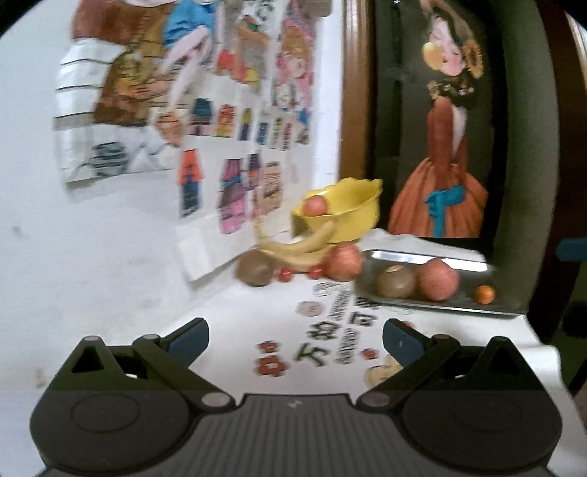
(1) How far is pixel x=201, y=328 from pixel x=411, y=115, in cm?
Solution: 110.1
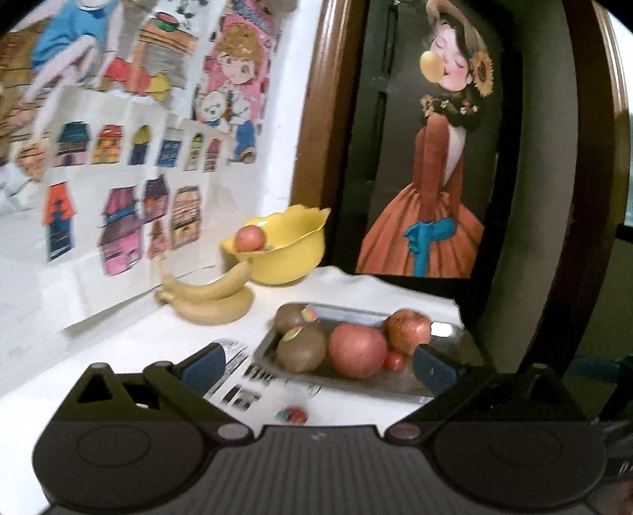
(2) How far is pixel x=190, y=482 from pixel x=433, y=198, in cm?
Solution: 113.1
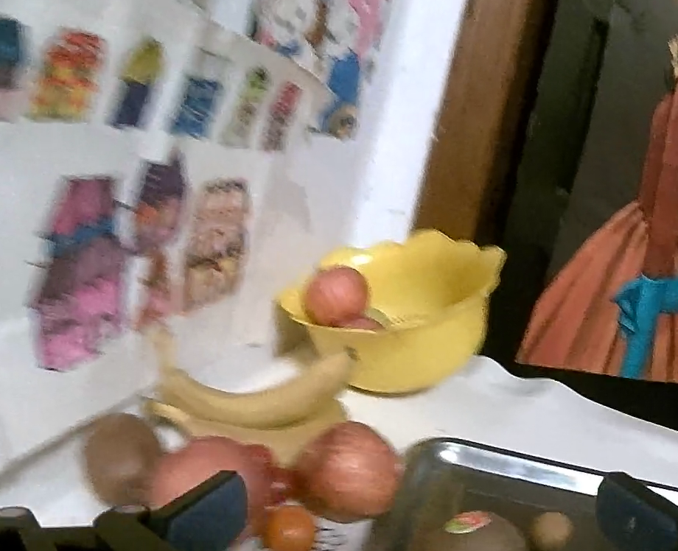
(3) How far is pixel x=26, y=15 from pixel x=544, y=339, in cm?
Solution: 93.9
